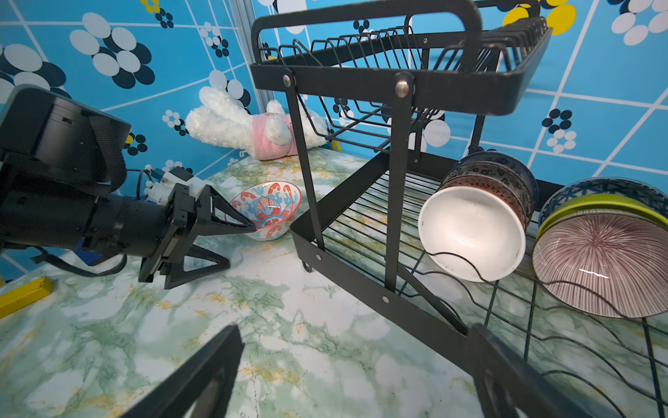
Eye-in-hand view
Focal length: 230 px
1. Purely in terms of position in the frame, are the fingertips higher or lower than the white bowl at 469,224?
The fingertips are lower in the frame.
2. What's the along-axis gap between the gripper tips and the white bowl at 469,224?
Approx. 0.205 m.
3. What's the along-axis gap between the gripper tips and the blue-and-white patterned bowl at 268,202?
Approx. 0.329 m.
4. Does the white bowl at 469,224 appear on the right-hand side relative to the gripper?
yes
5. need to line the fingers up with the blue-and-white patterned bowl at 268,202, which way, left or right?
The answer is left.
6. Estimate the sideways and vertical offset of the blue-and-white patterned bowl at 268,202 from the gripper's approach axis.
It's 0.151 m left and 0.103 m down.
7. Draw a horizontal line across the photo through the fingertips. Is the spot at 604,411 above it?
No.
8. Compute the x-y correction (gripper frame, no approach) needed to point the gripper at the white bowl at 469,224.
You'd move 0.160 m right and 0.071 m down.
